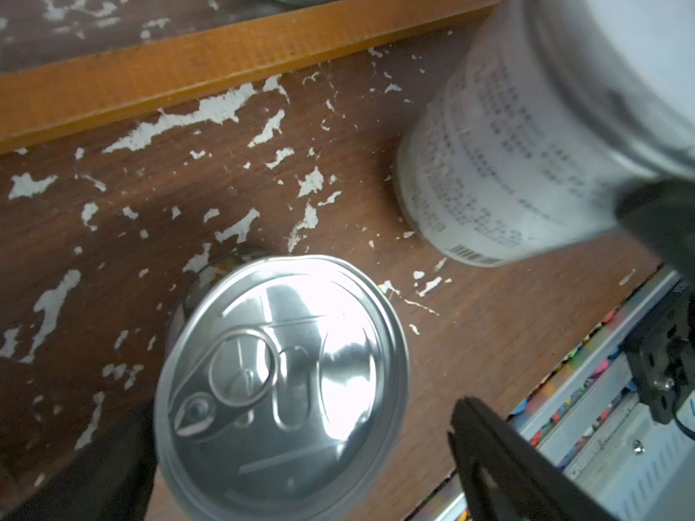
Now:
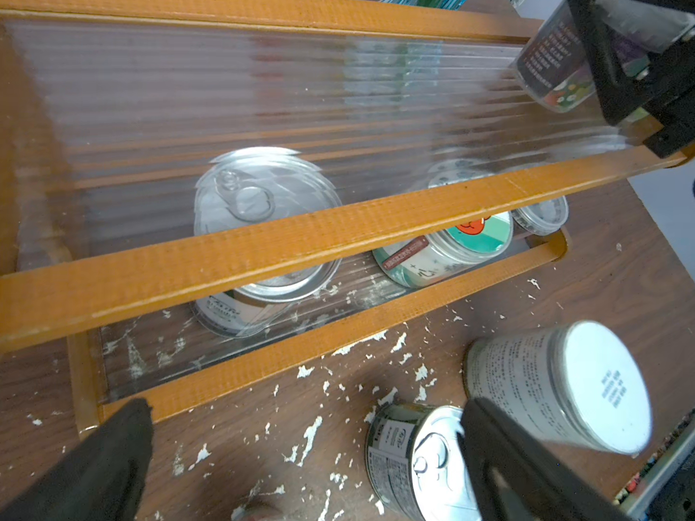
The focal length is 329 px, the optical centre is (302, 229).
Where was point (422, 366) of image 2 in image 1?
[314, 172]
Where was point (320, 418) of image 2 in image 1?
[76, 271]
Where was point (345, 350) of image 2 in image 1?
[137, 143]
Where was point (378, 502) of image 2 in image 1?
hidden
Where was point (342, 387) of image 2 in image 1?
[130, 213]
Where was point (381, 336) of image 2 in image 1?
[227, 115]
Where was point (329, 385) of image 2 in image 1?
[97, 211]
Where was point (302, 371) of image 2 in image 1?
[23, 184]
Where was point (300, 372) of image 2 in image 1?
[17, 187]
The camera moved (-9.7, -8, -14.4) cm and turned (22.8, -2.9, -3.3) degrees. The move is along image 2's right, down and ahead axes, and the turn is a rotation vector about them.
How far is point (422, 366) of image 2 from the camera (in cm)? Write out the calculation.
In image 1: (314, 172)
Lens distortion: small, but non-square pixels can throw off triangulation
Depth ≈ 30.5 cm
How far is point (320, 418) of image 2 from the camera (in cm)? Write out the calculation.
In image 1: (76, 271)
Lens distortion: small, but non-square pixels can throw off triangulation
Depth ≈ 25.9 cm
